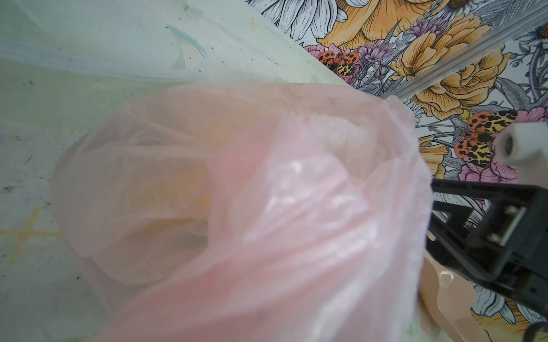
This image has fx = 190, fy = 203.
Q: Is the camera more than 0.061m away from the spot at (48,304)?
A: Yes.
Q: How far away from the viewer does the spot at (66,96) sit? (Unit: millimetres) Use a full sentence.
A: From the viewpoint of this photo, the spot at (66,96) is 160mm away.
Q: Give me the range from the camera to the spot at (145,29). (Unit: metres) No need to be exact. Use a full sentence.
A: The estimated depth of the spot at (145,29) from the camera is 0.23m.
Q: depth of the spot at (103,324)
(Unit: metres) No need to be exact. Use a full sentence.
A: Seen from the camera, the spot at (103,324) lies at a depth of 0.13m.
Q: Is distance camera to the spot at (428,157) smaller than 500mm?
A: No.
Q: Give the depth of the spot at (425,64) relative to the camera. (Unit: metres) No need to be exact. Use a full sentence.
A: The spot at (425,64) sits 0.64m from the camera.
